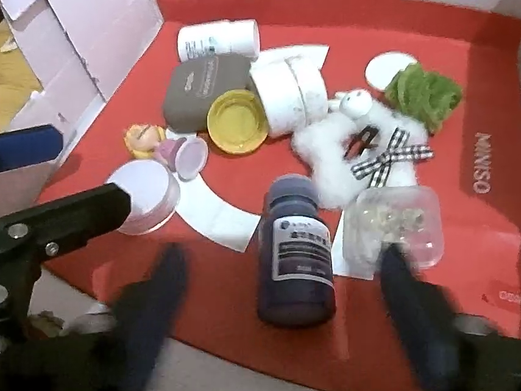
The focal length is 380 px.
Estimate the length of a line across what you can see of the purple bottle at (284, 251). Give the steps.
Physical span ≈ 2.5 cm
Opposite edges: (259, 251), (330, 251)
Span in the image = 330 - 259 = 71 px
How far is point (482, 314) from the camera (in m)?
0.116
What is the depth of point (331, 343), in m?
0.125
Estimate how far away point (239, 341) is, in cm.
13.2
